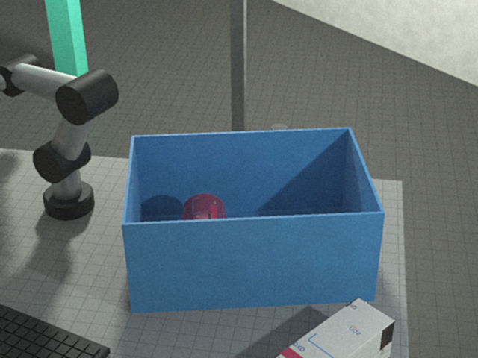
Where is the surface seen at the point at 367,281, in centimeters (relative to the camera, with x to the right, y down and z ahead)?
(19.9, 15.8, 113.9)

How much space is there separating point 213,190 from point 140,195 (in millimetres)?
132

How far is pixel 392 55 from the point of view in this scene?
4076 mm

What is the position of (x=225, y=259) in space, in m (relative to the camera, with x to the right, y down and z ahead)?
(-0.019, 0.120, 1.098)

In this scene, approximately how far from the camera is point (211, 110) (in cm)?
354.5

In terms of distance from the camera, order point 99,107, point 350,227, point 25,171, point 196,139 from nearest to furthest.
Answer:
point 350,227 < point 99,107 < point 196,139 < point 25,171

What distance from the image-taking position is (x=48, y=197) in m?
1.353

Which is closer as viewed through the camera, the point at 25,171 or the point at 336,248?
the point at 336,248

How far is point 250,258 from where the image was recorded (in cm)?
109.9

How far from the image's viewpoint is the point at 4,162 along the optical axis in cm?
152.4

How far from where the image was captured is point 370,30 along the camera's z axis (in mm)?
4224

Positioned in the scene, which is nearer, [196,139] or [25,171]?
[196,139]

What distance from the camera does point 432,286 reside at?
2.462 meters

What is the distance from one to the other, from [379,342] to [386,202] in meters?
0.422

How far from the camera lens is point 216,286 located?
3.688 ft

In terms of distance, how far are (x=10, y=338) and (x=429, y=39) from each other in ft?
10.720

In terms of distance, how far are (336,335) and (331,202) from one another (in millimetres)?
405

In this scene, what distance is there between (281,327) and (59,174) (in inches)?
18.83

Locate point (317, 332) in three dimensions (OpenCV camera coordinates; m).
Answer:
(0.107, 0.209, 1.007)

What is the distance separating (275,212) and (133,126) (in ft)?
7.040

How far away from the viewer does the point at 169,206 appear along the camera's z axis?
134.8 centimetres

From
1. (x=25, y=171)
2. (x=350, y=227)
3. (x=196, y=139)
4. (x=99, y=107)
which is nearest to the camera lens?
(x=350, y=227)

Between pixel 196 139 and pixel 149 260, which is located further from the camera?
pixel 196 139
